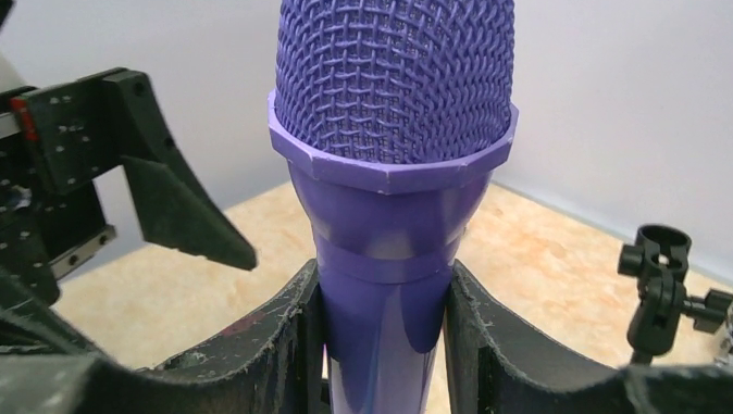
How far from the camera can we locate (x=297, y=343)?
0.094 metres

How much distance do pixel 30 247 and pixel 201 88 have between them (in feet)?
1.939

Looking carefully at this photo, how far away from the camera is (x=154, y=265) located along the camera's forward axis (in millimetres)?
712

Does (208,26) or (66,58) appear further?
(208,26)

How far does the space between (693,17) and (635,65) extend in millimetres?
82

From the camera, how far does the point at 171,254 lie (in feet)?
2.399

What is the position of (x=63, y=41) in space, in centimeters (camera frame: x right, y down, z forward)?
(-39.6, -21.7, 63.9)

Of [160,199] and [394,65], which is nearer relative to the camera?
[394,65]

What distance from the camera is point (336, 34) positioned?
75mm

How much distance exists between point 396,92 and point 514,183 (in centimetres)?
76.4

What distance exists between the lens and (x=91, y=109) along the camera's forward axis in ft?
0.817

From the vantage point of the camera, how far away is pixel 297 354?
0.308 feet

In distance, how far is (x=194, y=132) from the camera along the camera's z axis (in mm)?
794

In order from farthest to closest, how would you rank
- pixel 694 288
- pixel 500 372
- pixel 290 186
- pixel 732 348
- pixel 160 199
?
pixel 290 186
pixel 694 288
pixel 732 348
pixel 160 199
pixel 500 372

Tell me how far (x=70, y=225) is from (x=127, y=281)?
467 mm

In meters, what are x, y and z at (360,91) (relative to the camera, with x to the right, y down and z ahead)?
(-0.001, -0.019, 0.077)

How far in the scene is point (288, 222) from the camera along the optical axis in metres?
0.771

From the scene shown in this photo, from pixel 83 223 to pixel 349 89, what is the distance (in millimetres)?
250

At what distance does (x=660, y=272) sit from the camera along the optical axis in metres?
0.221

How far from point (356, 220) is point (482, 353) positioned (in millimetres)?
33

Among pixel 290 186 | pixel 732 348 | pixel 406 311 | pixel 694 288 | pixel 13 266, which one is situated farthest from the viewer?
pixel 290 186

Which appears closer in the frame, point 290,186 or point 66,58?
point 66,58

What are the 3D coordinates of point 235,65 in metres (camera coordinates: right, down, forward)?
(-0.216, -0.234, 0.794)
